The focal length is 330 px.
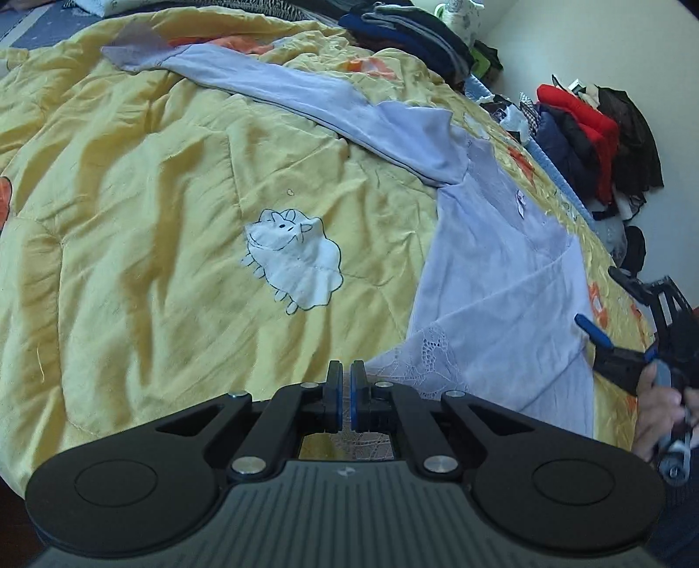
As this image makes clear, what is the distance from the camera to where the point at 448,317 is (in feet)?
0.762

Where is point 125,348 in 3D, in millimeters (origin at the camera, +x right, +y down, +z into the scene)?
(-101, 26, 124)

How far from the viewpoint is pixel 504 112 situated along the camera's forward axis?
72.5cm

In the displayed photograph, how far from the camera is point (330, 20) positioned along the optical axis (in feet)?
1.843

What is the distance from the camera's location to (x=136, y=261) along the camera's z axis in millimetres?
141

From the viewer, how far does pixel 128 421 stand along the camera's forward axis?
11.3 centimetres

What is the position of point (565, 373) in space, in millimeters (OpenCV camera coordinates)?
(240, 90, 290)

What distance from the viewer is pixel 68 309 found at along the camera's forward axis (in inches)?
4.58

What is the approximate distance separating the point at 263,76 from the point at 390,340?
295mm

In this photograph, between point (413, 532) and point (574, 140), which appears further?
point (574, 140)

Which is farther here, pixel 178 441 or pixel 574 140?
pixel 574 140

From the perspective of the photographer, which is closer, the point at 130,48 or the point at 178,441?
the point at 178,441

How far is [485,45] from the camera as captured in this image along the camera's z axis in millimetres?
1825

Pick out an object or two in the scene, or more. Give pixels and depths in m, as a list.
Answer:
- yellow quilt (153, 196): 0.158 m

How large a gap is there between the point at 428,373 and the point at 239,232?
0.144m

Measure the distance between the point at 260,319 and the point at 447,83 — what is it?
2.272 feet

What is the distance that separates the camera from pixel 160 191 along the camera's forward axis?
16.2 centimetres

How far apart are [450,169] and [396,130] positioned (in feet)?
0.242
